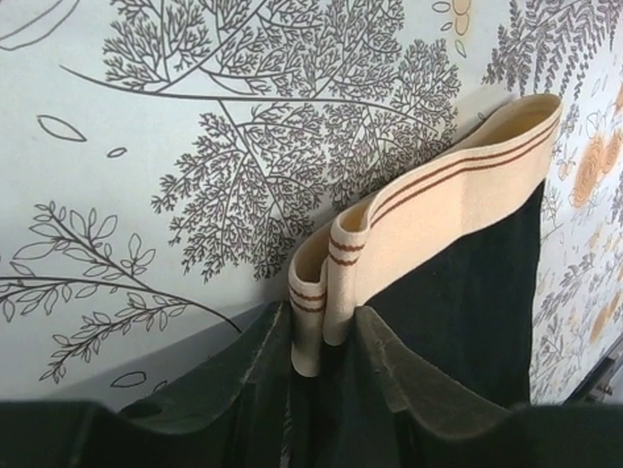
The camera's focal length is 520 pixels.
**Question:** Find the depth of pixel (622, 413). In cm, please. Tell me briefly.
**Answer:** Around 3.3 cm.

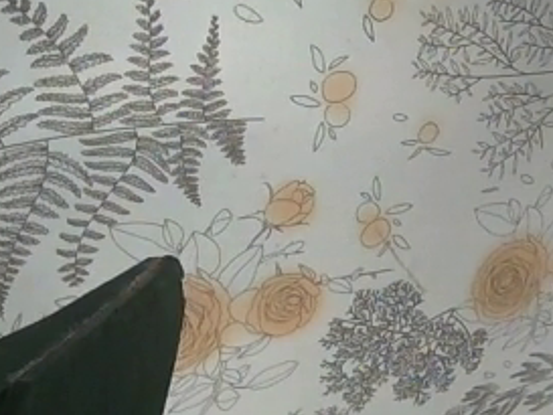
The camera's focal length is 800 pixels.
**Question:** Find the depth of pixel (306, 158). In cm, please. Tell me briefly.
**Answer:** Around 27.1 cm.

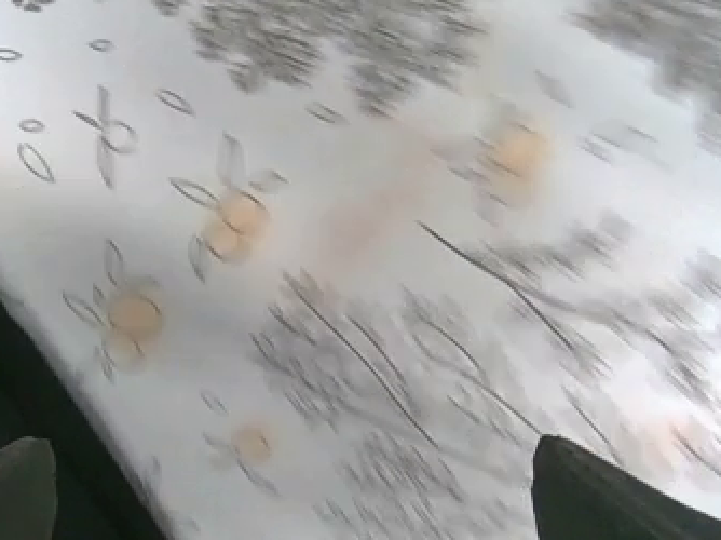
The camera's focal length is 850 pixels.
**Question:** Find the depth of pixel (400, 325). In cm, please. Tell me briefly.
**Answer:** Around 19.7 cm.

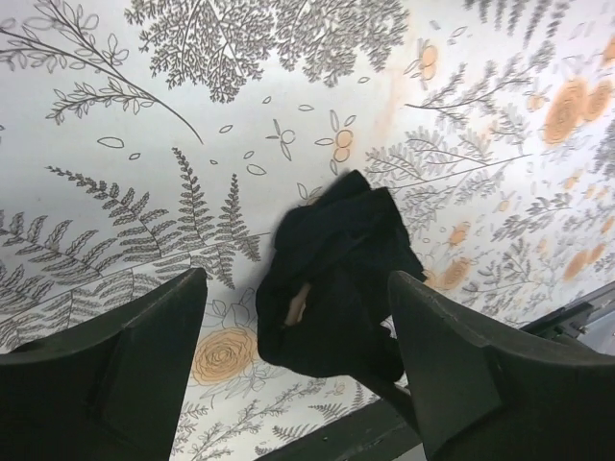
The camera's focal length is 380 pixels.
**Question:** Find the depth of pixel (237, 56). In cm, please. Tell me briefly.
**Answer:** Around 14.5 cm.

